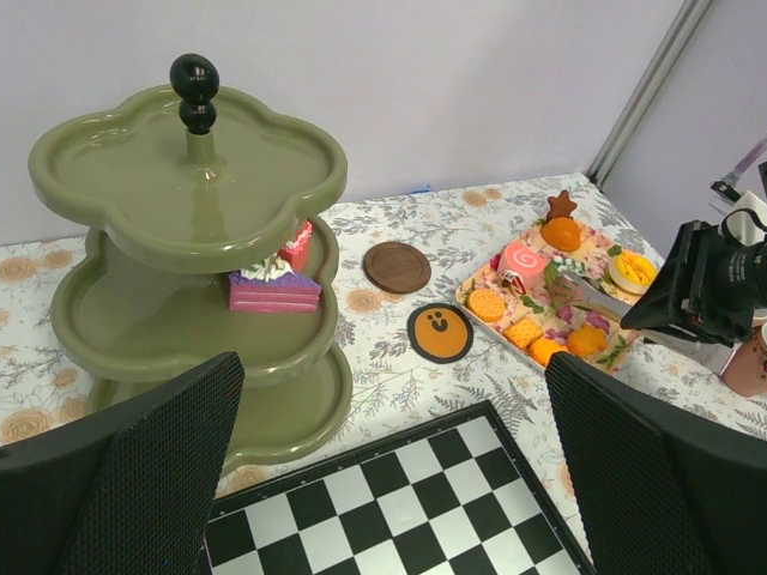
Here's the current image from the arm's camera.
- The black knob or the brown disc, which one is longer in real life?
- the brown disc
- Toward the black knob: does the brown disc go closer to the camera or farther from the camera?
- closer
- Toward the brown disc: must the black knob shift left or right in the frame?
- right
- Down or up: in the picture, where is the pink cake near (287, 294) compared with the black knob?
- down
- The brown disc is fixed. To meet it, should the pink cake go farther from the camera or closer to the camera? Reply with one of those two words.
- farther
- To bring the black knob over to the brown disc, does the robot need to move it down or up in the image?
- down
